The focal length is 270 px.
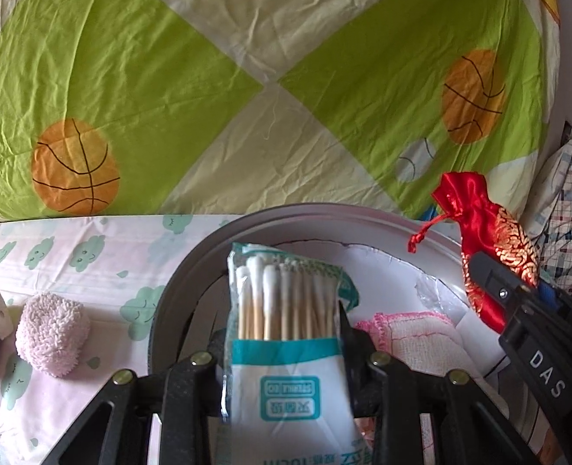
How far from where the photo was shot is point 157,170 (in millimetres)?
289

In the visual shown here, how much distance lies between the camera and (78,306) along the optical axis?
6.49 inches

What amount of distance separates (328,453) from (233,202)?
0.319 meters

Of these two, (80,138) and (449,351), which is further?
(80,138)

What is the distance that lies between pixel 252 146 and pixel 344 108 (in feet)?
0.397

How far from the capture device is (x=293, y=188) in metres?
0.349

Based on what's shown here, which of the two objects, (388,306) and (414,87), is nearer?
(388,306)

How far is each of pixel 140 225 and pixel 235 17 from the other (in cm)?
26.8

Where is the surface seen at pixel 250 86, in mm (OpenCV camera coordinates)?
(-37, -153, 245)

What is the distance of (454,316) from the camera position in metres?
0.211

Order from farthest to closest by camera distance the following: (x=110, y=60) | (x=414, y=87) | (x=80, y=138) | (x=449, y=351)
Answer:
(x=414, y=87), (x=80, y=138), (x=110, y=60), (x=449, y=351)

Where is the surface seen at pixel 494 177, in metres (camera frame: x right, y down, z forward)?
(0.366, -0.101, 0.353)

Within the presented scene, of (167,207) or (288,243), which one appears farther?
(167,207)

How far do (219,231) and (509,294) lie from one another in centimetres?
19.6

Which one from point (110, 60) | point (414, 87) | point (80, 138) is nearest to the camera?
point (110, 60)

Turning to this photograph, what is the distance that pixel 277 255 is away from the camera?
0.351 ft

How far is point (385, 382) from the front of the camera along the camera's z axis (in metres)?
0.068

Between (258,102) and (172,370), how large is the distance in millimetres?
266

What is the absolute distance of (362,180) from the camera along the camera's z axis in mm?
348

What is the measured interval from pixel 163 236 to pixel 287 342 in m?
0.261

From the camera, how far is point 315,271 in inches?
4.15

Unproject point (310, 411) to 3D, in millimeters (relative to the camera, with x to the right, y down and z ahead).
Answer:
(7, 52, 65)

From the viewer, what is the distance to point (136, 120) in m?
0.235
